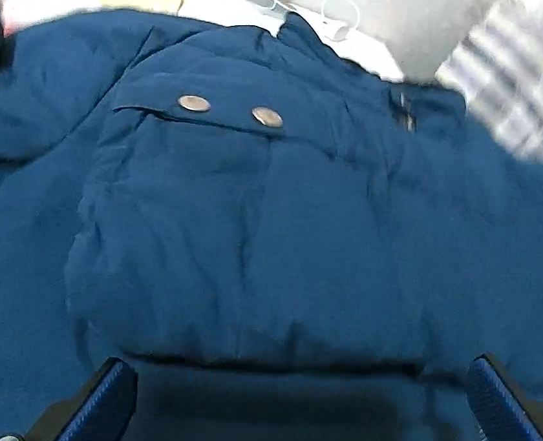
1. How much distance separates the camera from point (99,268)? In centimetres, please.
Somewhere near 11.0 cm.
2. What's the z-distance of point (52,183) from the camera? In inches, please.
Close to 5.1 in.
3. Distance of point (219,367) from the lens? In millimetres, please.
Roughly 120 mm from the viewpoint.
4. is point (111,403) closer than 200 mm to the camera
yes
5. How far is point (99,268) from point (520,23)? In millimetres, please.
887 mm
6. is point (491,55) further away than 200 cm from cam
no
